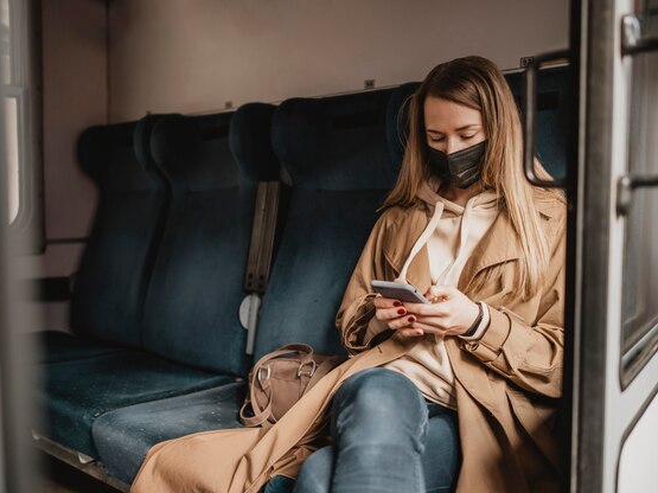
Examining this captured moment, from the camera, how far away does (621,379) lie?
125 centimetres

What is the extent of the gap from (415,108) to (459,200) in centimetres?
31

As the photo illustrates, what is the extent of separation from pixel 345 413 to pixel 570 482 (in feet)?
1.90

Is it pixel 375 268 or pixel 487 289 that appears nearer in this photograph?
pixel 487 289

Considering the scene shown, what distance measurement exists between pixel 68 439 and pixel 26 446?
1.99m

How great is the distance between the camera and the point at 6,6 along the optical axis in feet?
2.38

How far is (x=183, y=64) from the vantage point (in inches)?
151

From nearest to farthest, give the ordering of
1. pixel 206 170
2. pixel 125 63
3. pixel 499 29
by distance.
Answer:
pixel 499 29
pixel 206 170
pixel 125 63

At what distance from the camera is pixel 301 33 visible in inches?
127

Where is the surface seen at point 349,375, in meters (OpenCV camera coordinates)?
(0.05, 0.34, 1.85)

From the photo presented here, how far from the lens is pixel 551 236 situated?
187cm

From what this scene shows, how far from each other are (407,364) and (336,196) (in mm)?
999

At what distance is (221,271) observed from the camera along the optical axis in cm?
302

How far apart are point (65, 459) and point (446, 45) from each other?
215cm

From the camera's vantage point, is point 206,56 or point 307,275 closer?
point 307,275

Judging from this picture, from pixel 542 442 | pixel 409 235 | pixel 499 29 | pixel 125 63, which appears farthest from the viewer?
pixel 125 63

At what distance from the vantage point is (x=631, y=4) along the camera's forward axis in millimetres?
1198

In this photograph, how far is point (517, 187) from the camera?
1.86m

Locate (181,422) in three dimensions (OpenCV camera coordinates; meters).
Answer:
(-0.48, 0.57, 2.29)

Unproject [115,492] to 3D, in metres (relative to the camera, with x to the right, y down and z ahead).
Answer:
(-0.86, 0.99, 2.83)

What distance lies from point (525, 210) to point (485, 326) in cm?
36

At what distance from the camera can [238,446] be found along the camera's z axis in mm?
1870
